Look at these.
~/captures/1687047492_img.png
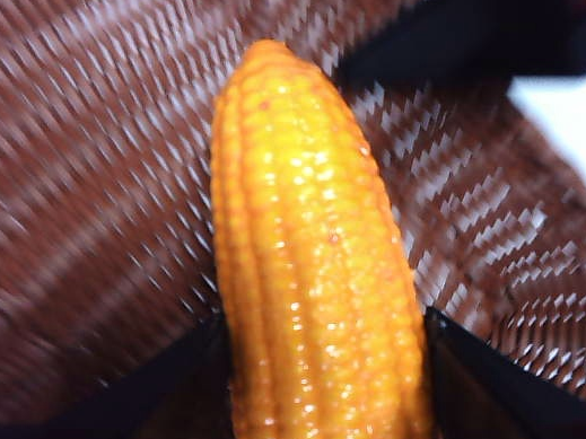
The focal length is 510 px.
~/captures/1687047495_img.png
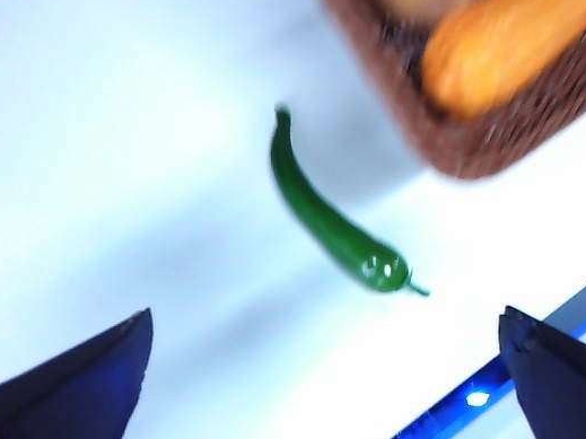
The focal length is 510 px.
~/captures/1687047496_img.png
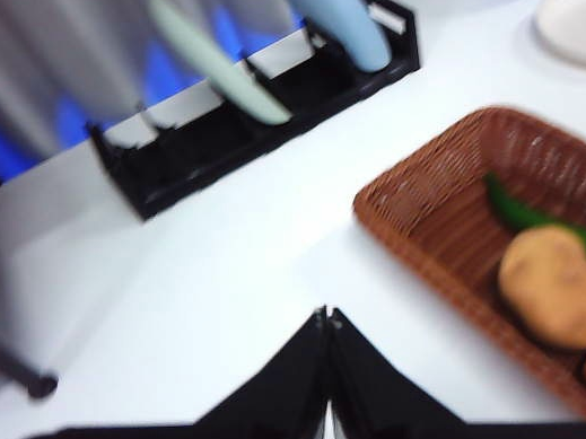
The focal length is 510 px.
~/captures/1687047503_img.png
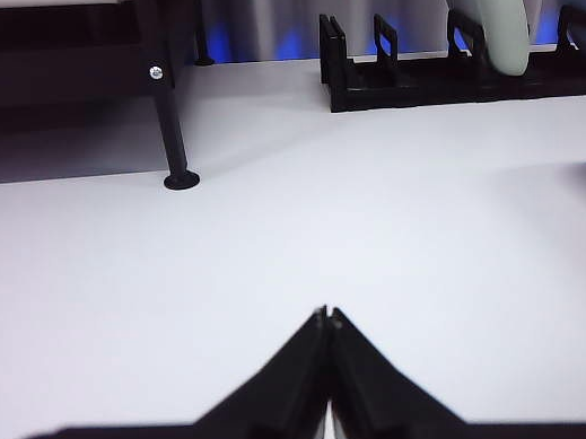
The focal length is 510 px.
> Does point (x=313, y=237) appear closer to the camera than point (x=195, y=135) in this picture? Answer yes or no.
Yes.
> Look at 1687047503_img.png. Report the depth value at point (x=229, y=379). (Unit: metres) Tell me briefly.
Point (x=229, y=379) sits about 0.25 metres away.
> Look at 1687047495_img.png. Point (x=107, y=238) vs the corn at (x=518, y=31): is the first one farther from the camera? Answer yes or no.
Yes.
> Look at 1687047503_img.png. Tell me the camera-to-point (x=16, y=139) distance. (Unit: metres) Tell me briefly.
0.53 metres, roughly.
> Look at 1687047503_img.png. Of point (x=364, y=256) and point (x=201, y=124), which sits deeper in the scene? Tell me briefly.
Point (x=201, y=124), I'd say.
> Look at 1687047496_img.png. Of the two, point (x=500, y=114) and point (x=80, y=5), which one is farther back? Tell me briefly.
Point (x=80, y=5) is the farther one.
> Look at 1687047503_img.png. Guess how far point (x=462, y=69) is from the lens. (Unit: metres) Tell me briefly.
About 0.59 metres.
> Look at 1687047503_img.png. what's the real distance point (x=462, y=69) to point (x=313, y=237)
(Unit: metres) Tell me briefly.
approx 0.35 metres
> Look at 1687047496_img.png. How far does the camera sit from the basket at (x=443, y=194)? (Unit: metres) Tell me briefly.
That's 0.49 metres.
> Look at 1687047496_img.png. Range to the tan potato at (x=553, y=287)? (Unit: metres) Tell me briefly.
About 0.34 metres.
